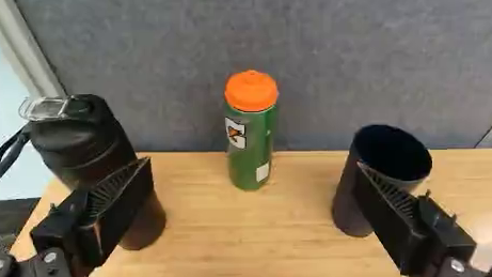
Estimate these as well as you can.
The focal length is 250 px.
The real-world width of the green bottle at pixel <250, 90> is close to 6.6 cm.
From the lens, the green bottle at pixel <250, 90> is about 32.4 cm away.
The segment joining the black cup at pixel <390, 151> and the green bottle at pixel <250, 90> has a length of 21.3 cm.
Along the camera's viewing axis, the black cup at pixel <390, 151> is 35.4 cm out.
